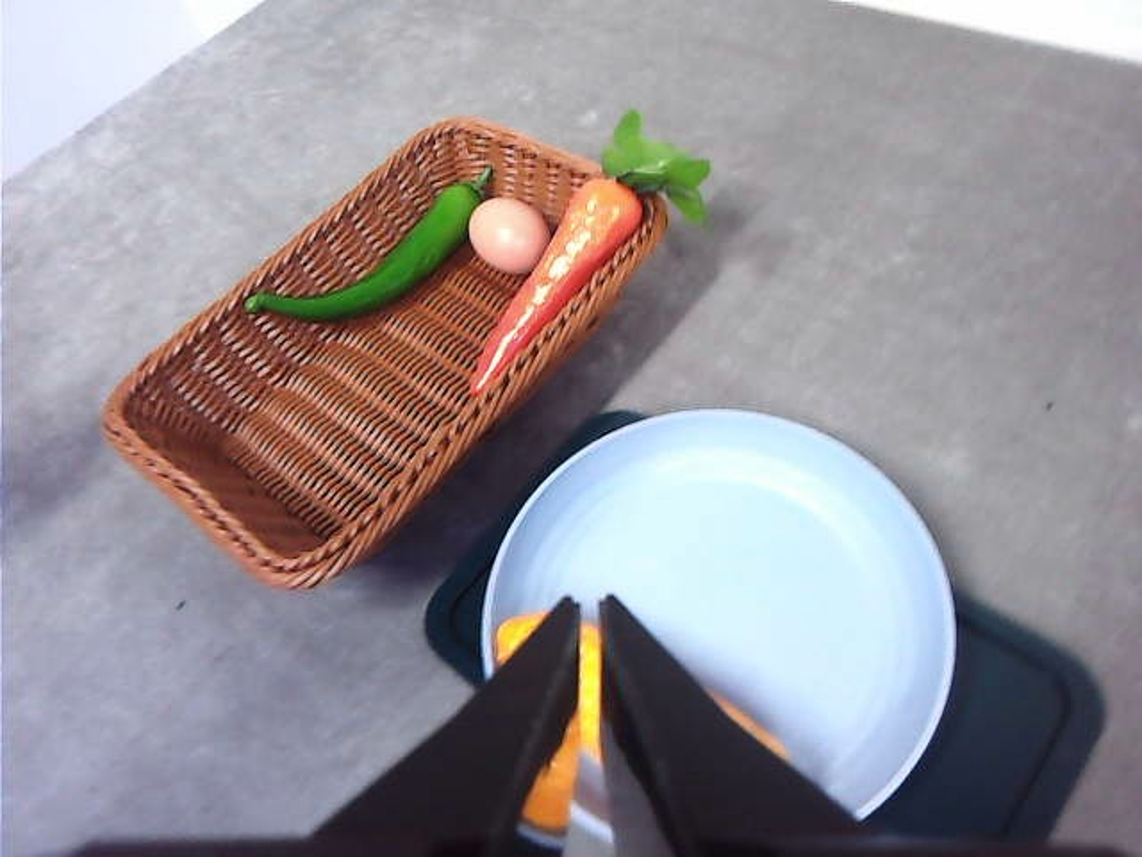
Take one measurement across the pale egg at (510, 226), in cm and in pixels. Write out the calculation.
Real size: about 4.2 cm
Endpoints: (489, 265), (524, 203)
Size in the image = sqrt((524 - 489)^2 + (265 - 203)^2) = 71 px
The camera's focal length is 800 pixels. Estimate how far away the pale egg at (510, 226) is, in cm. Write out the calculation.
Distance from the camera = focal length * real size / size in the image = 800 * 4.2 / 71 = 47.3 cm
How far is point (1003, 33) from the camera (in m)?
0.578
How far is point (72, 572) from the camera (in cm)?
45.4
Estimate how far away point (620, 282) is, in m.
0.430
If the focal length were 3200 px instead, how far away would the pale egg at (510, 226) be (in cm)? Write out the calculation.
Distance from the camera = focal length * real size / size in the image = 3200 * 4.2 / 71 = 189.3 cm
